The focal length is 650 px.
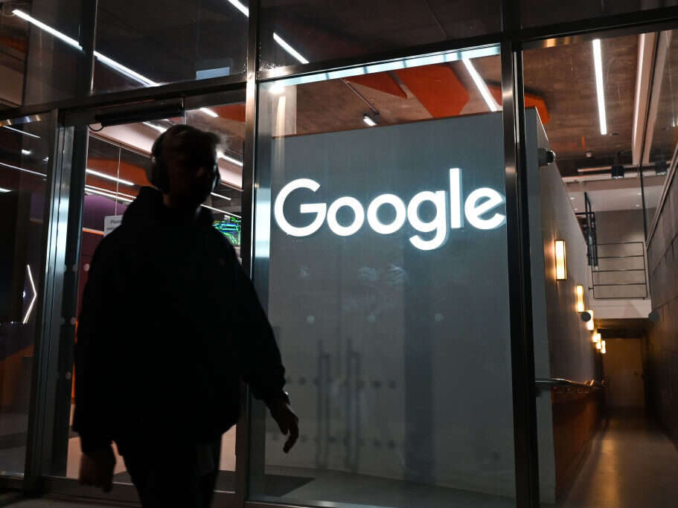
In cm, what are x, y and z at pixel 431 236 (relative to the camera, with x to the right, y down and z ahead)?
(48, -9, 339)

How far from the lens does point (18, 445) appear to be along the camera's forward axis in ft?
13.7

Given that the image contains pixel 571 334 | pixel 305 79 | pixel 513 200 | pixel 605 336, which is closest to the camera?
pixel 513 200

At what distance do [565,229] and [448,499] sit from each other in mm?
3106

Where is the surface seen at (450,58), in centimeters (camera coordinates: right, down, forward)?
(60, -106, 351)

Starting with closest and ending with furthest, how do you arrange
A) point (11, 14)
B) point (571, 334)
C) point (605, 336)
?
point (11, 14) → point (571, 334) → point (605, 336)

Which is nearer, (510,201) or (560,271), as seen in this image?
(510,201)

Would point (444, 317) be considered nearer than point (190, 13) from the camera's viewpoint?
Yes

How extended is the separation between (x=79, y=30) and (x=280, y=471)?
3153mm

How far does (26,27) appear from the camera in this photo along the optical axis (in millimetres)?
4457

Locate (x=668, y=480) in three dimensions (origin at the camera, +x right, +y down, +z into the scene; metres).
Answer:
(1.90, 1.30, 3.74)

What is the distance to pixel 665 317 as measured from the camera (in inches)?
194

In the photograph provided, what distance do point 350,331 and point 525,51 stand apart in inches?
70.8

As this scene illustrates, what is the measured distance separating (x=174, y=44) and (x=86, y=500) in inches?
112

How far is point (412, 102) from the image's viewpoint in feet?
12.6

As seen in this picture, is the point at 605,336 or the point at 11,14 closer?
the point at 11,14

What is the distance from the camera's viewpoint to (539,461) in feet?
10.9

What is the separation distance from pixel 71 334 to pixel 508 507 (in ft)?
9.50

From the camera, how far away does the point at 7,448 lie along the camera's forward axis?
4230mm

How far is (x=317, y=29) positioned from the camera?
375cm

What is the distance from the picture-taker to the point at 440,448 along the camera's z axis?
327cm

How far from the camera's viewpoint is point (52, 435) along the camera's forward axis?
13.5ft

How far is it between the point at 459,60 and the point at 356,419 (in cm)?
204
